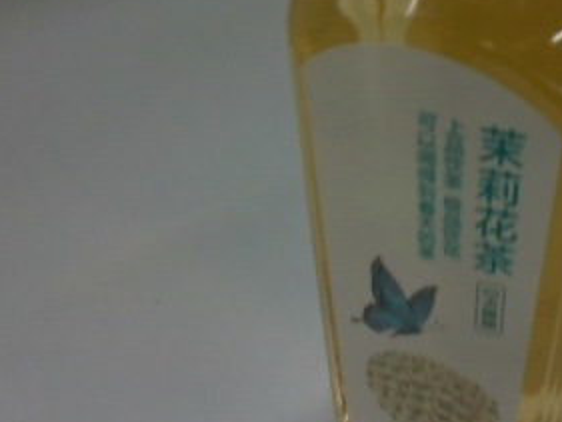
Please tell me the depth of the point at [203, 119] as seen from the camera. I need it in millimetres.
290 mm

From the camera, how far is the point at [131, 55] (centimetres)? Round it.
32 cm

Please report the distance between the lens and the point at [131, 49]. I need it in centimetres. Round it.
32 cm

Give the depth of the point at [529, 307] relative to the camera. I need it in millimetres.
152 mm

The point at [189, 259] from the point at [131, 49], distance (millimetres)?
100 mm

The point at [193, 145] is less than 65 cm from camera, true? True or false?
true

